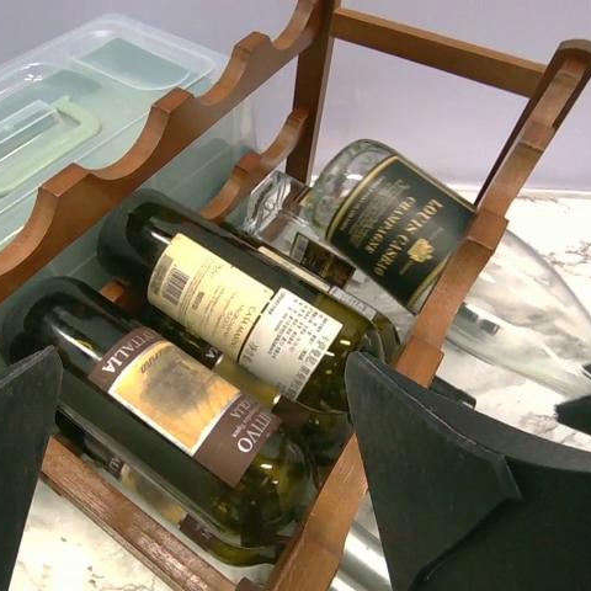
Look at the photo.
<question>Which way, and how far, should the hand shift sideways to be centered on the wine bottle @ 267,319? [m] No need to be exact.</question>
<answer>0.03 right</answer>
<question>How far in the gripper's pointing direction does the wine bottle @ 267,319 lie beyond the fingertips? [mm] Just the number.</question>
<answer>103</answer>
